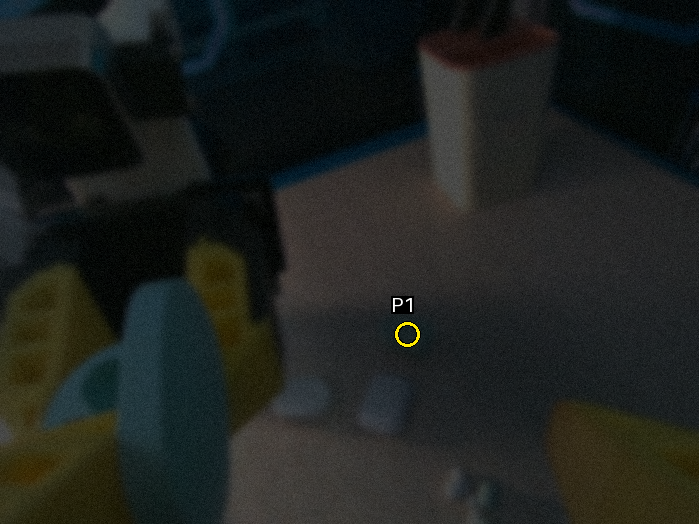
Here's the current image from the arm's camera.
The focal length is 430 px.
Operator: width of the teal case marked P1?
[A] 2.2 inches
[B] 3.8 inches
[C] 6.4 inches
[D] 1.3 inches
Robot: A
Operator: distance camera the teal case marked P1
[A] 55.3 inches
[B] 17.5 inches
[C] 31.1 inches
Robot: B
